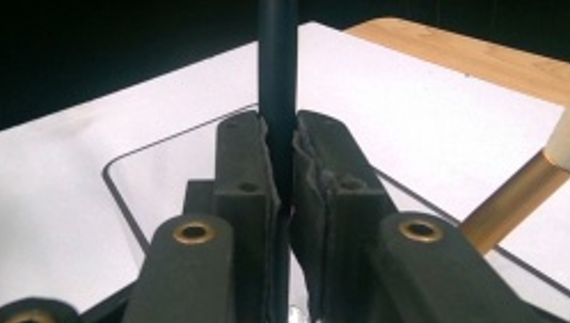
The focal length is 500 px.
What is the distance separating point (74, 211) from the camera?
0.973ft

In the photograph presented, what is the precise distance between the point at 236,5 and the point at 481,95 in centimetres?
81.6

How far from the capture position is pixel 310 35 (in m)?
0.503

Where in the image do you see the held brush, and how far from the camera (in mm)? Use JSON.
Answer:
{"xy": [278, 21], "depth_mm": 85}

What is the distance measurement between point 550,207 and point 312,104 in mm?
174

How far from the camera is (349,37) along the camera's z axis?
1.608ft

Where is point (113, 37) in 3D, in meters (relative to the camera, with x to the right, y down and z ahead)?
(-0.345, -0.248, 0.956)

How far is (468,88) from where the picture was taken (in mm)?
378

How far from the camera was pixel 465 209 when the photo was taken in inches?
10.60

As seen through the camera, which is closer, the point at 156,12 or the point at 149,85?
the point at 149,85

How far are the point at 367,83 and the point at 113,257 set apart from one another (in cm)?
23.7

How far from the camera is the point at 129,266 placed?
0.836 ft

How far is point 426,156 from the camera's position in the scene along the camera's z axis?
1.017 feet

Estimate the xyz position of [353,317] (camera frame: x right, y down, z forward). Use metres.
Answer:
(0.010, 0.024, 0.081)

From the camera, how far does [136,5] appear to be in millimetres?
955

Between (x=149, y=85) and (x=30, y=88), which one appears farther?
(x=30, y=88)

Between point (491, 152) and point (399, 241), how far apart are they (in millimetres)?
263

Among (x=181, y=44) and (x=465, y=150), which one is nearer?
(x=465, y=150)
